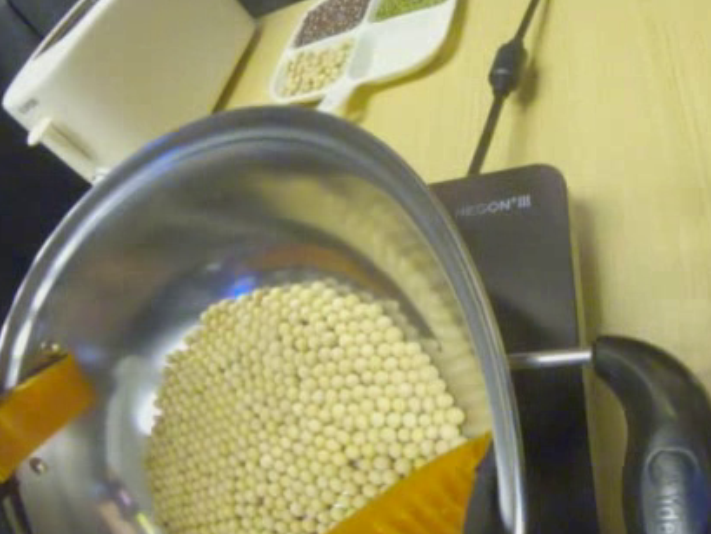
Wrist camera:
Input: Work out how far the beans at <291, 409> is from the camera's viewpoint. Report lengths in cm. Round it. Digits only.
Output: 24
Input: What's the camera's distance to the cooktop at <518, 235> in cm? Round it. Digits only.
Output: 22
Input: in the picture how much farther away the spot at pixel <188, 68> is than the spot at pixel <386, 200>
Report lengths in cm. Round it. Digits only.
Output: 29
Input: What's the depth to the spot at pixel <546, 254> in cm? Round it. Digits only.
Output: 21
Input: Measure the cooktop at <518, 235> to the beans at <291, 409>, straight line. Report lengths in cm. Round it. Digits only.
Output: 13
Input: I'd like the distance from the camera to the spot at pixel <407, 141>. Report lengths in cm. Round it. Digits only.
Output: 35
